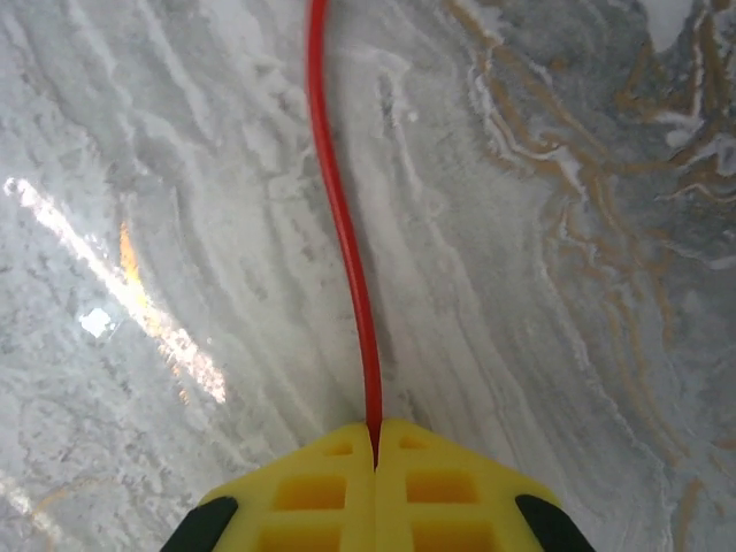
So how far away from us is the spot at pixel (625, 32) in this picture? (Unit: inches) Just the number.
3.3

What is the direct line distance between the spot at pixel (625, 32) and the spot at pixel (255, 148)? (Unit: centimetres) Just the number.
7.2

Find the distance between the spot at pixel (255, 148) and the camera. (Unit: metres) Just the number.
0.083

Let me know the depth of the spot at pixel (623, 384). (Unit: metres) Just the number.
0.095

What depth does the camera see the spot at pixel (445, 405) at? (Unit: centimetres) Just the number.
9.4

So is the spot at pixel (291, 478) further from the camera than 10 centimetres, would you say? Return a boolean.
False

